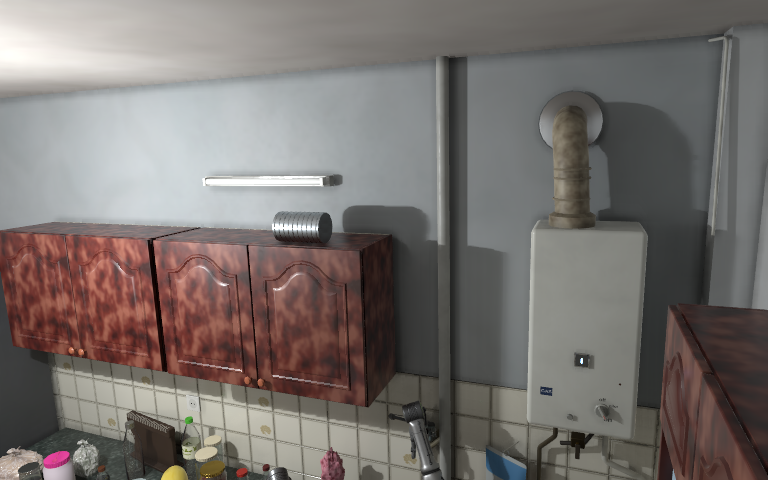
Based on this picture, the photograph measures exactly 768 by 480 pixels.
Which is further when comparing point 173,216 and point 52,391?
point 52,391

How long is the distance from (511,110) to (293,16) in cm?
93.8

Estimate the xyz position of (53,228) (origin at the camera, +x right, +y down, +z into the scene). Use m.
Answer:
(-1.661, -0.058, 2.585)

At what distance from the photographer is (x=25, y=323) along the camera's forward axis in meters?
2.578

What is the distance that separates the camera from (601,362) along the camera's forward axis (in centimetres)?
170.1

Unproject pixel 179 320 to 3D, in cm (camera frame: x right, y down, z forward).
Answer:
(-87.7, 34.5, 220.7)

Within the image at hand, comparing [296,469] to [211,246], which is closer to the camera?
[211,246]

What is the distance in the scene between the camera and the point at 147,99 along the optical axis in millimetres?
2480

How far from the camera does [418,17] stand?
4.259 ft

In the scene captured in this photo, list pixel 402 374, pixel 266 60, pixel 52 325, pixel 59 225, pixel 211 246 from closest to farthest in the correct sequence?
pixel 266 60 < pixel 211 246 < pixel 402 374 < pixel 52 325 < pixel 59 225

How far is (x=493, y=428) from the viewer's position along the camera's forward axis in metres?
2.131

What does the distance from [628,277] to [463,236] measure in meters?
0.631

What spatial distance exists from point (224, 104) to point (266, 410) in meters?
1.483

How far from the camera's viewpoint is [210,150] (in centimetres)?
240.1

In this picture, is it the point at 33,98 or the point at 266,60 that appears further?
the point at 33,98

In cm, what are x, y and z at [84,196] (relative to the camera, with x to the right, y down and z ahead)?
(-160.1, -23.3, 274.9)

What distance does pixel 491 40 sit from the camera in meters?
1.621

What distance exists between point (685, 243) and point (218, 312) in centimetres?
177.2

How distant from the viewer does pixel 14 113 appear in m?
2.828

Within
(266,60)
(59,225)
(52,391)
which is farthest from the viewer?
(52,391)

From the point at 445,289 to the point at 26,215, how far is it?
2483 millimetres

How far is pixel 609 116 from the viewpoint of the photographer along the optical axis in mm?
1774

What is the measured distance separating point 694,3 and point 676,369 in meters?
0.867
